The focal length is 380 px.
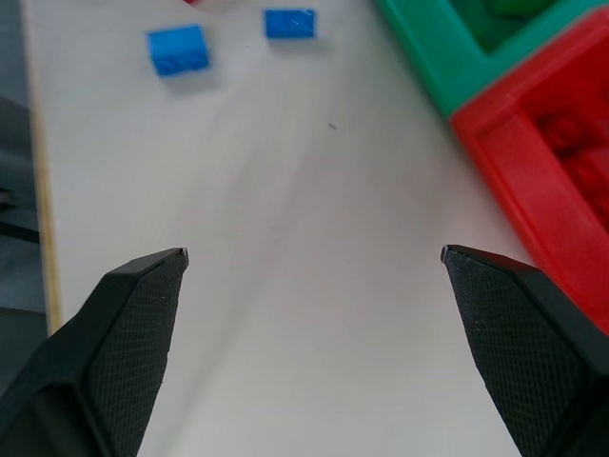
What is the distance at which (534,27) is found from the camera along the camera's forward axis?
0.160 meters

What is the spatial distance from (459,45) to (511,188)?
75mm

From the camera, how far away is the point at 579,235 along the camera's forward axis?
0.155 metres

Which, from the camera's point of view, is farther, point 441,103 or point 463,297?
point 441,103

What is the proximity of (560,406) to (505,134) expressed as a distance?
0.143m

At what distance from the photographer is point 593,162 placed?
0.160 metres

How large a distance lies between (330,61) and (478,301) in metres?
0.187

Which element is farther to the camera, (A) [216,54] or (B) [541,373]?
(A) [216,54]

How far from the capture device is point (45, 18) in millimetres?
225

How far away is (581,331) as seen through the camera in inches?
2.41

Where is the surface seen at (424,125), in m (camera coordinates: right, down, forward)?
(0.071, -0.059, 0.214)

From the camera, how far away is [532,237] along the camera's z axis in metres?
0.169

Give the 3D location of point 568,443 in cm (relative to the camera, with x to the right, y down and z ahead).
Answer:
(4.3, 3.4, 6.0)

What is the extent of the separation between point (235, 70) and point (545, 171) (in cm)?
17.2

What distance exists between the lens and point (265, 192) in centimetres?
19.7

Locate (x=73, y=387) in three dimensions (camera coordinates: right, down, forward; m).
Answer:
(-0.032, 0.023, 0.053)

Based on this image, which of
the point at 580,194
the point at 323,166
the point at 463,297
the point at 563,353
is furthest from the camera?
the point at 323,166

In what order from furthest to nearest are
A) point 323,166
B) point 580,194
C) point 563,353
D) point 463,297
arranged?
1. point 323,166
2. point 580,194
3. point 463,297
4. point 563,353

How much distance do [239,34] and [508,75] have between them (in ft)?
0.512

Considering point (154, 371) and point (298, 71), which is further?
point (298, 71)

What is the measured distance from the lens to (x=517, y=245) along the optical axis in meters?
0.189

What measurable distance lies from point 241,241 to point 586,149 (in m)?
0.165

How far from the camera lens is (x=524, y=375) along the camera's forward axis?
6.8 cm
